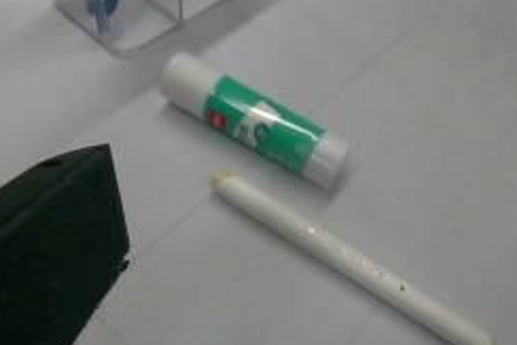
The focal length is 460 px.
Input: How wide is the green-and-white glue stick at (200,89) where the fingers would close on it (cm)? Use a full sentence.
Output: The width of the green-and-white glue stick at (200,89) is 2.4 cm.
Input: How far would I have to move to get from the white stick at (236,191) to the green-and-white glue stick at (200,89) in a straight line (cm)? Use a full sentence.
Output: The distance of the white stick at (236,191) from the green-and-white glue stick at (200,89) is about 5.3 cm.
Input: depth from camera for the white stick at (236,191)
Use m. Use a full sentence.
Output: The distance from the camera to the white stick at (236,191) is 0.211 m.
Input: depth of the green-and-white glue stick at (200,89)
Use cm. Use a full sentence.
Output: The distance between the lens and the green-and-white glue stick at (200,89) is 21.9 cm.
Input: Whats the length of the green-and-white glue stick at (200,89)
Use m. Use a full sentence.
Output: Along its longest axis, the green-and-white glue stick at (200,89) measures 0.096 m.
